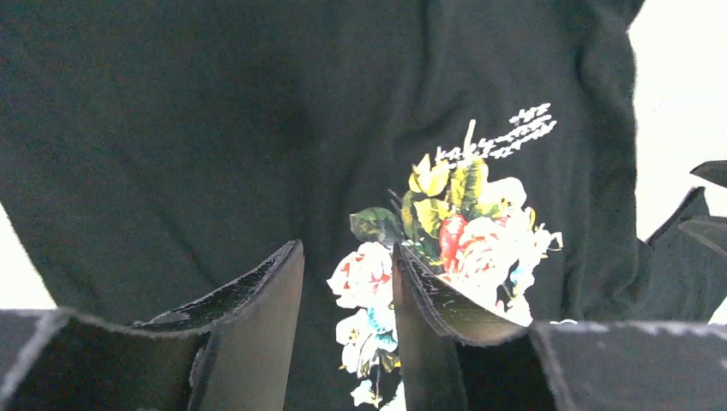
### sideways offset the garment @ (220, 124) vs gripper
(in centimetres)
7.3cm to the left

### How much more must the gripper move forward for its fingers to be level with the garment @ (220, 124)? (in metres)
About 0.082m

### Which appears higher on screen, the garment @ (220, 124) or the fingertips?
The garment @ (220, 124)

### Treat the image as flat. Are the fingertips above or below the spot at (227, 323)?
Above

